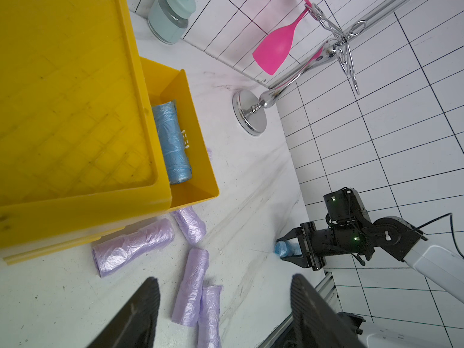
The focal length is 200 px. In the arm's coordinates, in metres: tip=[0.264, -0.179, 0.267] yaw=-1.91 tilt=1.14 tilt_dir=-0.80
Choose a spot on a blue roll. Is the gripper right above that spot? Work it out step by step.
Blue roll: at (179, 170)
Spot straight below the gripper: (81, 282)
Offset right in the picture ~ 0.058 m
Offset up in the picture ~ 0.127 m
Picture right, in the arm's axes = (cos(yaw), sin(yaw)) = (cos(-1.91), sin(-1.91)) = (-0.333, -0.943)
Picture up, in the arm's axes = (-sin(yaw), cos(yaw)) = (0.943, -0.333)
Move = offset right * picture right + offset up * picture up = 0.058 * (-0.333, -0.943) + 0.127 * (0.943, -0.333) = (0.100, -0.097) m
Goal = tip + move = (0.264, -0.179) + (0.100, -0.097) = (0.364, -0.276) m
Distance to move = sqrt(0.100**2 + (-0.097)**2) = 0.139 m
Lined up (within 0.02 m)? 0.139 >= 0.02, so no
